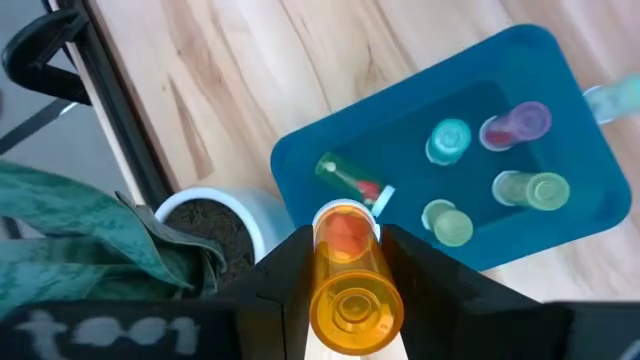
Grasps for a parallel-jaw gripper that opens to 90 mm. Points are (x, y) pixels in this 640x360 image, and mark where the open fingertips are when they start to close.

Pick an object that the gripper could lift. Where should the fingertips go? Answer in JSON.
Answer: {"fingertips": [[494, 100], [526, 158]]}

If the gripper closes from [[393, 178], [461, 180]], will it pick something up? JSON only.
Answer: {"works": false, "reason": "slips"}

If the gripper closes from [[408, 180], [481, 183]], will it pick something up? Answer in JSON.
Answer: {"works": false, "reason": "slips"}

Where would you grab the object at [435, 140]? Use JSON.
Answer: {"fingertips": [[422, 119], [464, 168]]}

